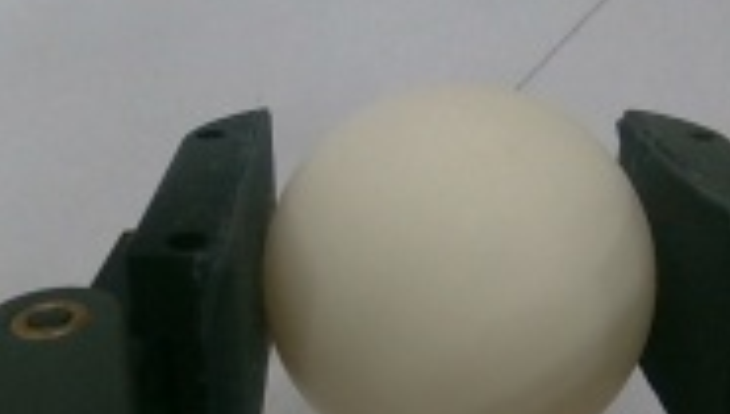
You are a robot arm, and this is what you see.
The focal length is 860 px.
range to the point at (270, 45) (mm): 162
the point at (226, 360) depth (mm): 84
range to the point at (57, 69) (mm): 156
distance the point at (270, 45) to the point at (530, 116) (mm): 75
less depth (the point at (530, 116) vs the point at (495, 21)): point at (530, 116)
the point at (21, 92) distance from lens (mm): 154
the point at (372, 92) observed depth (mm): 159
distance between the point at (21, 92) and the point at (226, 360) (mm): 91
